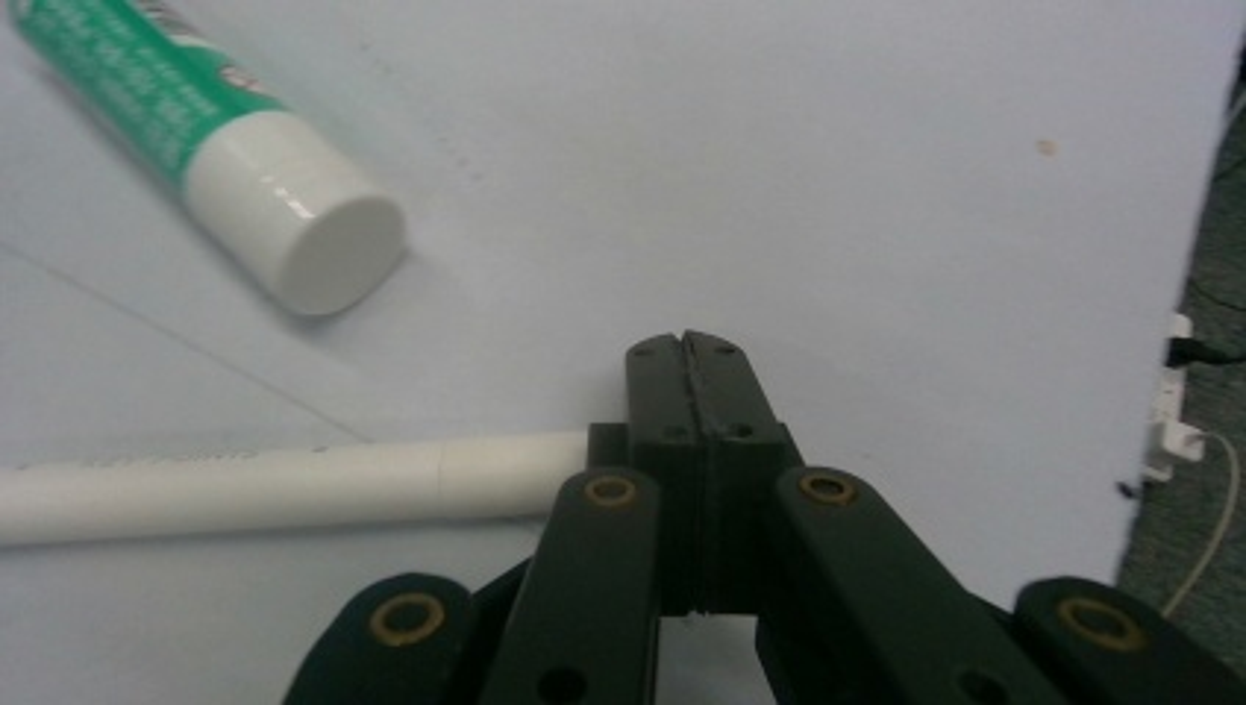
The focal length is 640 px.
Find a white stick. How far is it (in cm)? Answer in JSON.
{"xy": [477, 477], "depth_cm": 10.4}
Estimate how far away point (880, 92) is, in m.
0.138
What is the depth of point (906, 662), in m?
0.047
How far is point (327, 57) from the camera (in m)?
0.142
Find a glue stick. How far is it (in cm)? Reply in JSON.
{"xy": [301, 215], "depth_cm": 10.1}
